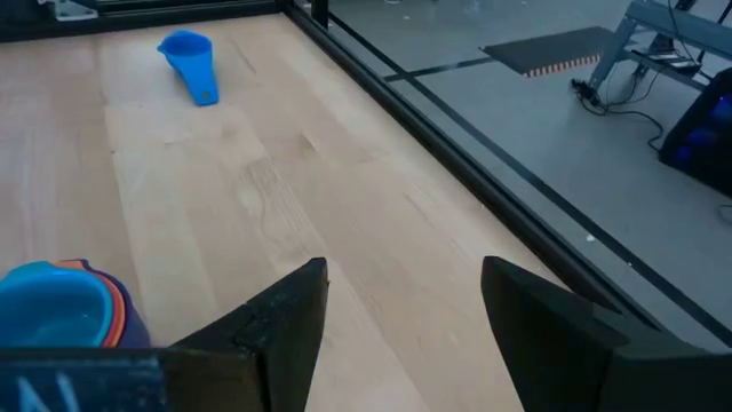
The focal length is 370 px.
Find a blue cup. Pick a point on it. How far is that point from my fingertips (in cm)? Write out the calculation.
Where the fingertips would meet: at (403, 272), depth ≈ 10.9 cm
Blue cup: at (187, 47), depth ≈ 48.0 cm
Forward = object depth - fingertip depth = 48.0 - 10.9 = 37.1 cm
Right of the fingertips ≈ -24.7 cm
Down from the fingertips ≈ -22.9 cm
Straight-line distance = sqrt(forward^2 + right^2 + down^2) = sqrt(37.1^2 + (-24.7)^2 + (-22.9)^2) = 50.1 cm
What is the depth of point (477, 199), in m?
0.368
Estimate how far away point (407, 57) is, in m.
2.542
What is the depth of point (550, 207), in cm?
162.2
